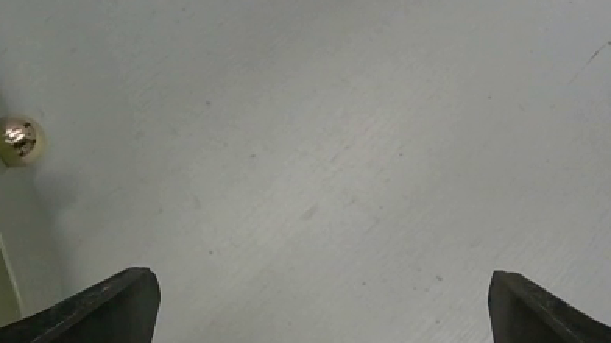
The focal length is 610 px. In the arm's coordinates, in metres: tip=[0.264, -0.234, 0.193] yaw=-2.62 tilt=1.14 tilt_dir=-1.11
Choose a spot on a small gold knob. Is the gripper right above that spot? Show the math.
Small gold knob: at (16, 136)
Going straight down, the gripper lands at: (290, 332)
Gap right in the image ≈ -0.127 m
Gap up in the image ≈ 0.081 m
Image right, in the arm's axes = (cos(yaw), sin(yaw)) = (cos(-2.62), sin(-2.62)) = (-0.867, -0.498)
Image up, in the arm's axes = (-sin(yaw), cos(yaw)) = (0.498, -0.867)
Move = gap right × image right + gap up × image up = -0.127 × (-0.867, -0.498) + 0.081 × (0.498, -0.867) = (0.150, -0.007) m
Target = tip + move = (0.264, -0.234) + (0.150, -0.007) = (0.414, -0.241) m
Length of the move = √(0.150² + (-0.007)²) = 0.150 m
Lined up (within 0.02 m)? 0.150 ≥ 0.02, so no
